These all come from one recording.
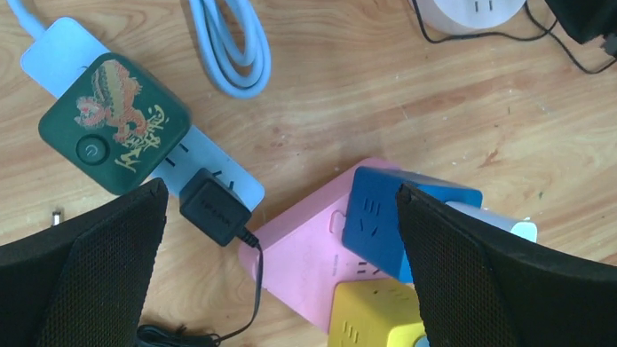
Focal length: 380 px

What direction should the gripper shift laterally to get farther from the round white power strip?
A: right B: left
B
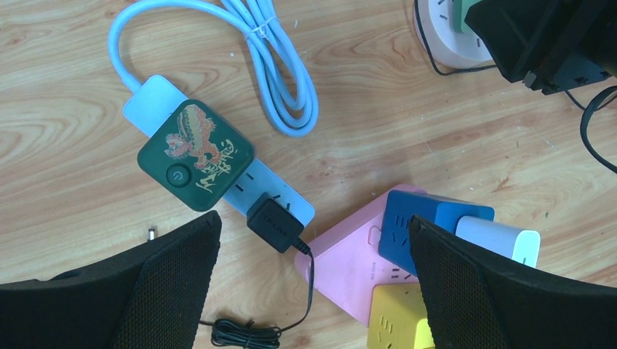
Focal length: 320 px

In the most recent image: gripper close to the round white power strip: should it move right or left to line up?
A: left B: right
B
